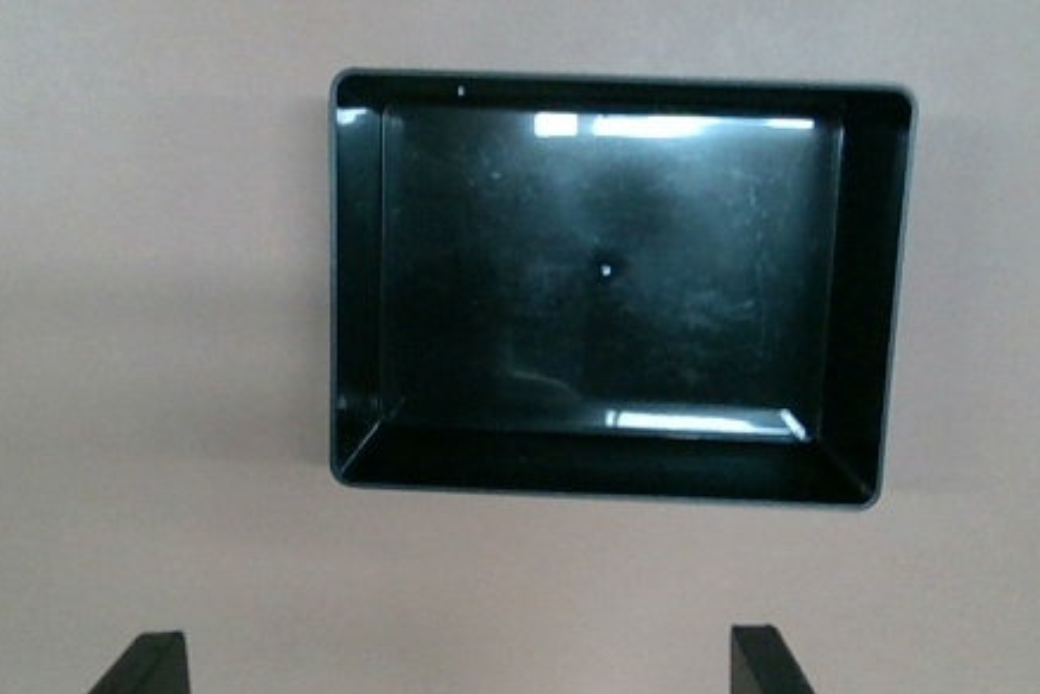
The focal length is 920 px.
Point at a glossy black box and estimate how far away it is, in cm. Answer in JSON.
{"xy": [613, 286], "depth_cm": 61.3}
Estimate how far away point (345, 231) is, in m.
0.55
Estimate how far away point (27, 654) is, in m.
0.68
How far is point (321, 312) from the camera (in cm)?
62.8
